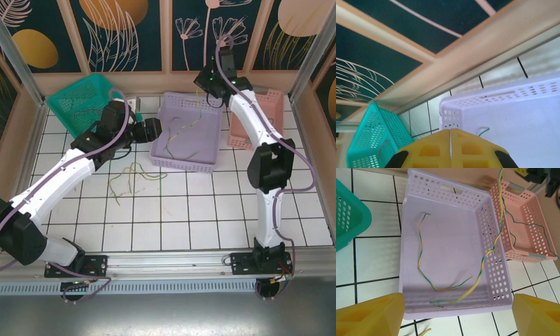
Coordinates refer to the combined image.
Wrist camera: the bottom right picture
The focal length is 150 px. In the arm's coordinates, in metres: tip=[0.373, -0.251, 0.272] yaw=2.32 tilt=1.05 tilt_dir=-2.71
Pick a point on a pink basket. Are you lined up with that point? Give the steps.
Pink basket: at (533, 256)
Spot straight below the gripper: (396, 319)
Error right in the picture ~ 0.343 m
Error up in the picture ~ 0.172 m
Picture right, in the arm's axes = (cos(yaw), sin(yaw)) = (cos(2.32), sin(2.32)) = (-0.681, 0.732)
Picture up, in the arm's axes = (-sin(yaw), cos(yaw)) = (-0.732, -0.681)
Move = error right * picture right + error up * picture up = 0.343 * (-0.681, 0.732) + 0.172 * (-0.732, -0.681) = (-0.359, 0.134) m
Goal = tip + move = (0.373, -0.251) + (-0.359, 0.134) = (0.014, -0.117) m
Distance to move = sqrt((-0.359)**2 + 0.134**2) = 0.383 m
Lined up (within 0.02 m)? 0.383 >= 0.02, so no
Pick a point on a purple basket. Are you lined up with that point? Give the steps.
Purple basket: at (449, 191)
Spot straight below the gripper: (396, 319)
Error right in the picture ~ 0.077 m
Error up in the picture ~ 0.335 m
Picture right, in the arm's axes = (cos(yaw), sin(yaw)) = (cos(2.32), sin(2.32)) = (-0.681, 0.732)
Picture up, in the arm's axes = (-sin(yaw), cos(yaw)) = (-0.732, -0.681)
Move = error right * picture right + error up * picture up = 0.077 * (-0.681, 0.732) + 0.335 * (-0.732, -0.681) = (-0.298, -0.172) m
Goal = tip + move = (0.373, -0.251) + (-0.298, -0.172) = (0.075, -0.423) m
Distance to move = sqrt((-0.298)**2 + (-0.172)**2) = 0.344 m
Lined up (within 0.02 m)? 0.344 >= 0.02, so no
